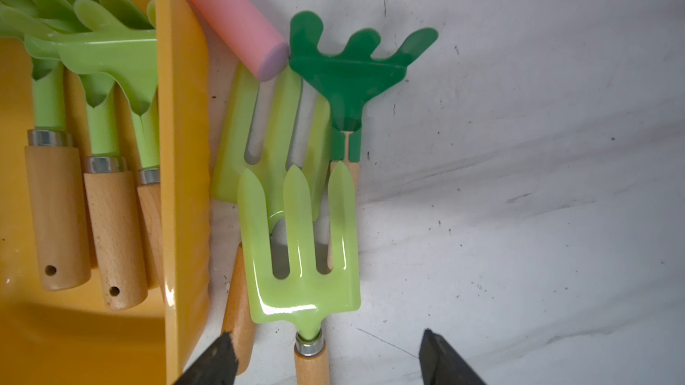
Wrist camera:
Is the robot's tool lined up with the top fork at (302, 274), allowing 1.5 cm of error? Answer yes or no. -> No.
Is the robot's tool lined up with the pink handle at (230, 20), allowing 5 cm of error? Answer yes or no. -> No.
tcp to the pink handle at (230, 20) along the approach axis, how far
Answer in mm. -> 100 mm.
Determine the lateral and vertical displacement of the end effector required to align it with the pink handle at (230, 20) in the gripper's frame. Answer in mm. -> Left by 54 mm, up by 106 mm.
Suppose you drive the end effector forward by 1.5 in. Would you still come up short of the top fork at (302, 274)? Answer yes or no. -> Yes.
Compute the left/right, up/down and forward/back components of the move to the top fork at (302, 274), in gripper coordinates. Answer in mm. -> Left by 19 mm, down by 21 mm, forward by 62 mm.
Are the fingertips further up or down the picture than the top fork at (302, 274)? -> Down.
